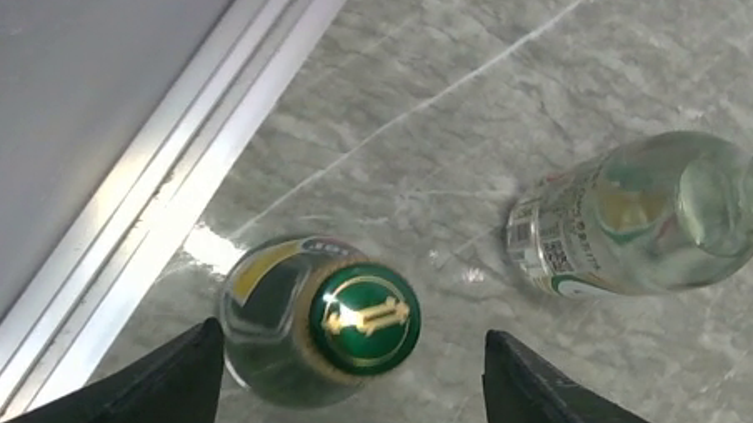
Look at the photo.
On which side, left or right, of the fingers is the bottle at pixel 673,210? Right.
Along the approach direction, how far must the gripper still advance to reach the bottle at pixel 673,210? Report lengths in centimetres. 8.3cm.
